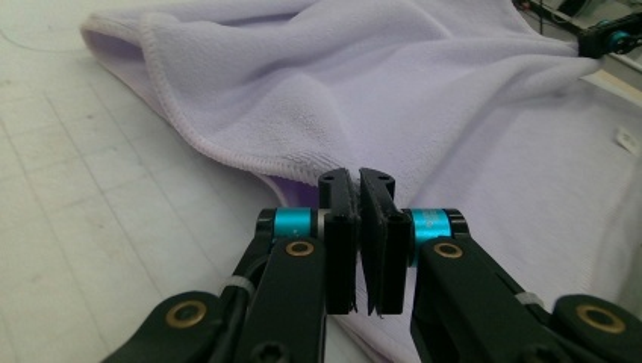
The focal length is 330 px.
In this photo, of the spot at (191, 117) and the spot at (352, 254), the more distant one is the spot at (191, 117).
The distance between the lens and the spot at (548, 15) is 2622 mm.
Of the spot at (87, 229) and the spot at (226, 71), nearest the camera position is the spot at (87, 229).
